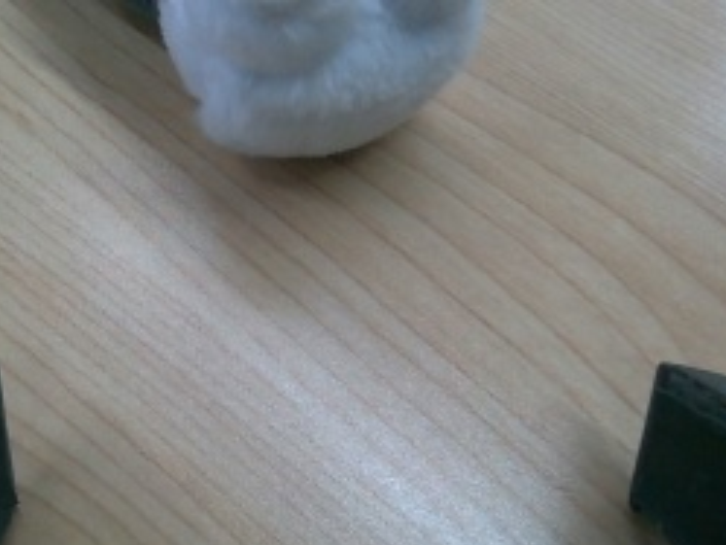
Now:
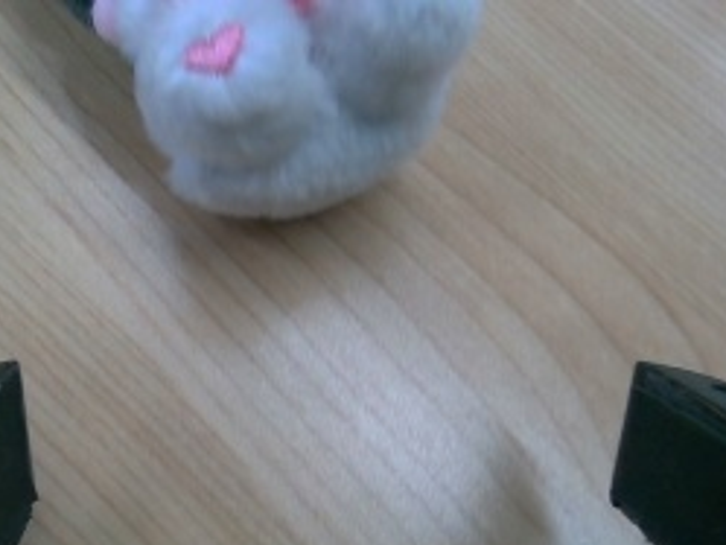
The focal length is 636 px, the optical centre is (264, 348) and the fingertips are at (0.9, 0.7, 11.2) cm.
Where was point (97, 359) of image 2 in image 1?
[130, 314]
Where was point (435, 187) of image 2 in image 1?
[469, 131]
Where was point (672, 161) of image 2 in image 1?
[706, 94]
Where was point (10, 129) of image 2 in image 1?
[25, 103]
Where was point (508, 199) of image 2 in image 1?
[546, 137]
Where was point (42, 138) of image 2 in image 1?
[59, 109]
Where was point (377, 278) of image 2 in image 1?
[423, 218]
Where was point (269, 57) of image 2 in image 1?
out of view
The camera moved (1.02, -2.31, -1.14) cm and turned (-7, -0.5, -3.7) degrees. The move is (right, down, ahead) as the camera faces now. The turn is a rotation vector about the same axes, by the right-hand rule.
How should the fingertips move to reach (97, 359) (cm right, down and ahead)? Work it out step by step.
In image 1: (130, 314)
Lens distortion: small
Corrected for the turn = (130, 314) rotated by (7, 0.5, 3.7) degrees = (139, 227)
Disparity in y = 227 − 359 = -132 px
Pixels from centre = 227 − 348 = -121 px
Depth = (focal length × move down − pixels from centre × move ahead) / disparity = (636 × (-2.31) − (-121) × (-1.14)) / (-132) = (-1469.16 − 137.94) / (-132) = -1607.1 / (-132) = 12.2 cm
Right of the camera = (x − centre x) × depth / focal length = (97 − 264) × 12.2 / 636 = -3.2 cm
Down from the camera = (y − centre y) × depth / focal length = (359 − 348) × 12.2 / 636 = 0.2 cm
From the fingertips = (right, down, depth) − fingertips = (-3.2, 0.2, 12.2) − (0.9, 0.7, 11.2) = (-4.1, -0.5, 1.0) cm
Would the fingertips close on that exact spot? maybe
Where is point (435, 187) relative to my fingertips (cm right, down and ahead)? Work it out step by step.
In image 1: (469, 131)
Lens distortion: small
Corrected for the turn = (469, 131) rotated by (7, 0.5, 3.7) degrees = (503, 54)
Disparity in y = 54 − 187 = -133 px
Pixels from centre = 54 − 348 = -294 px
Depth = (focal length × move down − pixels from centre × move ahead) / disparity = (636 × (-2.31) − (-294) × (-1.14)) / (-133) = (-1469.16 − 335.16) / (-133) = -1804.32 / (-133) = 13.6 cm
Right of the camera = (x − centre x) × depth / focal length = (435 − 264) × 13.6 / 636 = 3.7 cm
Down from the camera = (y − centre y) × depth / focal length = (187 − 348) × 13.6 / 636 = -3.4 cm
From the fingertips = (right, down, depth) − fingertips = (3.7, -3.4, 13.6) − (0.9, 0.7, 11.2) = (2.8, -4.1, 2.4) cm
Would the fingertips close on that exact spot? no
